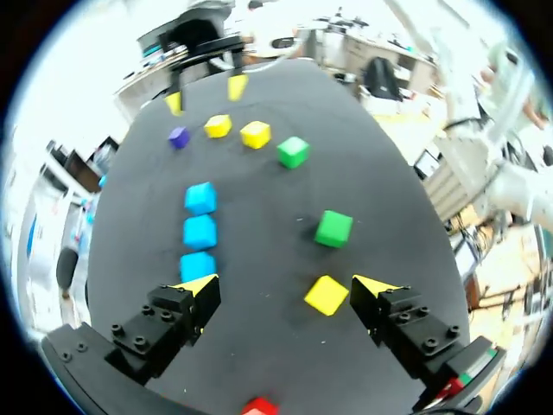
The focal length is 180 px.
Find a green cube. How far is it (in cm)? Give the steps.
Pixel: (334, 225)
Edge pixels: (318, 224), (348, 234)
Size in pixels = sqrt((348 - 318)^2 + (234 - 224)^2) = 32 px
Physical size: about 3.4 cm
Distance from the camera = focal length * physical size / size in pixels = 180 * 3.4 / 32 = 19.1 cm
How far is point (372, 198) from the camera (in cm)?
23.7
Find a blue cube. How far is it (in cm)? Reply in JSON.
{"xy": [196, 265], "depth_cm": 17.7}
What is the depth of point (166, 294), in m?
0.06
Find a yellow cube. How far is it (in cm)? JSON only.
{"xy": [327, 294], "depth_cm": 15.9}
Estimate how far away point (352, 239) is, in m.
0.21
